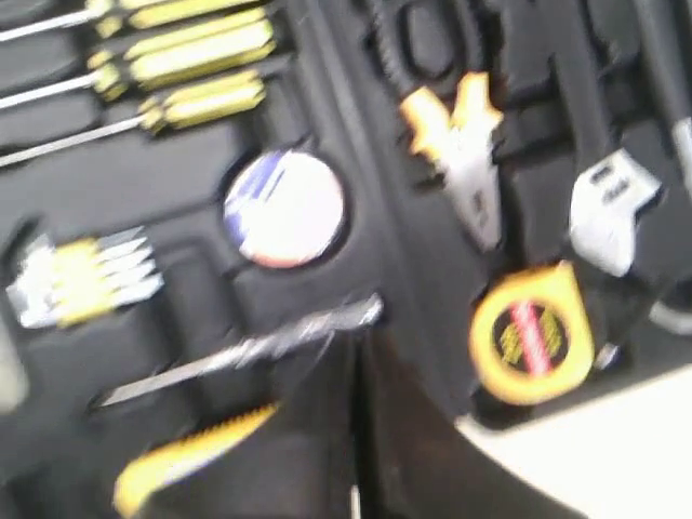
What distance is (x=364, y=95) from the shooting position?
0.247 metres

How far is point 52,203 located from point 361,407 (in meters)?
0.199

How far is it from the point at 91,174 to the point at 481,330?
7.70 inches

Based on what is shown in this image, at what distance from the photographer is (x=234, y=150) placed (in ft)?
0.805

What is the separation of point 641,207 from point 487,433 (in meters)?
0.142

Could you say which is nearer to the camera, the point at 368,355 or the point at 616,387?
the point at 368,355

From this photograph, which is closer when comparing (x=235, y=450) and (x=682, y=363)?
(x=235, y=450)

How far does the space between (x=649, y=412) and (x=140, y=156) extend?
299mm

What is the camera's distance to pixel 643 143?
272mm

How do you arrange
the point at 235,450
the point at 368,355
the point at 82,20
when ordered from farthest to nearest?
the point at 82,20, the point at 368,355, the point at 235,450

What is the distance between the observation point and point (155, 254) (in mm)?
247

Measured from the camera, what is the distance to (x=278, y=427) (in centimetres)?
7.6

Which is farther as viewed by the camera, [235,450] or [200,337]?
[200,337]

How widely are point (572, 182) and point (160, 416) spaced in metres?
0.229

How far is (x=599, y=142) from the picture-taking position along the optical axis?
270 mm

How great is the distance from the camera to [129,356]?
246 mm

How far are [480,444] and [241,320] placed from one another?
5.75 inches

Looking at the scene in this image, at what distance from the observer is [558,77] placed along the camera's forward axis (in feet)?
0.870

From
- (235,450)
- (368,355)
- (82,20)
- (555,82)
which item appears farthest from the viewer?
(555,82)

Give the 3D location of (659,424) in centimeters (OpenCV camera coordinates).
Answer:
(17.5, 10.4, 30.0)

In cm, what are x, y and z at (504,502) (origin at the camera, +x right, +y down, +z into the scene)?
(1.7, 2.8, 5.8)

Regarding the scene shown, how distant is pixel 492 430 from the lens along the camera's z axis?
10.89 inches

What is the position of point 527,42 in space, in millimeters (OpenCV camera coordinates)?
(88, -94, 259)
